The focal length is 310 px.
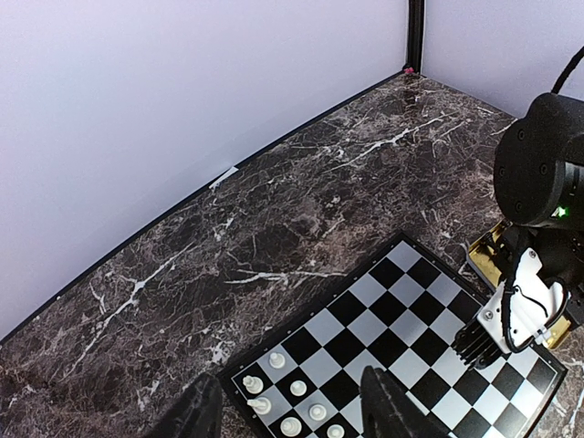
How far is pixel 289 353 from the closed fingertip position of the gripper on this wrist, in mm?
228

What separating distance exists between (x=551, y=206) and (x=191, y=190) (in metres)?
0.506

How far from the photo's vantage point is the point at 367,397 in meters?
0.088

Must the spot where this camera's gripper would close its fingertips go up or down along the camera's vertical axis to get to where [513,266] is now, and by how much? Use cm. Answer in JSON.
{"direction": "up", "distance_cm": 2.1}

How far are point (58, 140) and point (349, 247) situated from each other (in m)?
0.413

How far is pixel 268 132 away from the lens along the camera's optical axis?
0.567 m

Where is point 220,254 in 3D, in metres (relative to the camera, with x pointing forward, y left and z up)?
(0.420, 0.087, -0.046)

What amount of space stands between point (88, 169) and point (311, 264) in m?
0.338

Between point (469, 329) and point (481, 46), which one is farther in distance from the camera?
point (481, 46)

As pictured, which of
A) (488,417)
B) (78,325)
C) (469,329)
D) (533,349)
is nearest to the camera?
(469,329)

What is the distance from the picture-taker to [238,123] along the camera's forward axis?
0.514m

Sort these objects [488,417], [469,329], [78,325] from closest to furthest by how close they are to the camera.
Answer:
[469,329], [488,417], [78,325]

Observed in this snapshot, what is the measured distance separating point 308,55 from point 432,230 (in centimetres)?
37.7

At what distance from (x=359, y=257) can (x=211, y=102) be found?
12.58 inches

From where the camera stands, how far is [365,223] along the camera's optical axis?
41.4 centimetres

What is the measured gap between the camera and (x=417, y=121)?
1.779 ft

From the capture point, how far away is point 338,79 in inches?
23.79

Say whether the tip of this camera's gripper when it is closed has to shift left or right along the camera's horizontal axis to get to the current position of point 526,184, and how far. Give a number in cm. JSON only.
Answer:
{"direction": "right", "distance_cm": 12.1}

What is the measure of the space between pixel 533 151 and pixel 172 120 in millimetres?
444

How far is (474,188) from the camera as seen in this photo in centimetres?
42.0

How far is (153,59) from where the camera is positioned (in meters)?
0.362

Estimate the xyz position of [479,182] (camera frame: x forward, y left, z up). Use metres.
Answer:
(0.427, -0.309, 0.060)

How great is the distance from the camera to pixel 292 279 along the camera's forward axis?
37.8 centimetres

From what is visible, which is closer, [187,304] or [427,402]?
[427,402]

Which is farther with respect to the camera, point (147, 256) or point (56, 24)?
point (147, 256)

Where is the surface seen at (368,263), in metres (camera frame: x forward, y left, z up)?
(0.357, -0.099, -0.051)

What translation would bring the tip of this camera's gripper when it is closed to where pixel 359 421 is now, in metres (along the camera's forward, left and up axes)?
(0.156, -0.069, -0.136)
